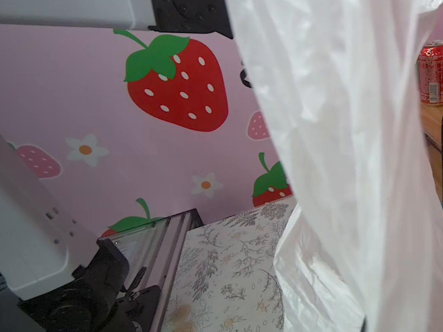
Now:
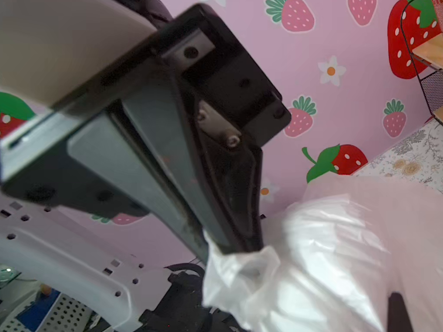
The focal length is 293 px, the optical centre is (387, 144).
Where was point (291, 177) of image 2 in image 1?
[239, 179]
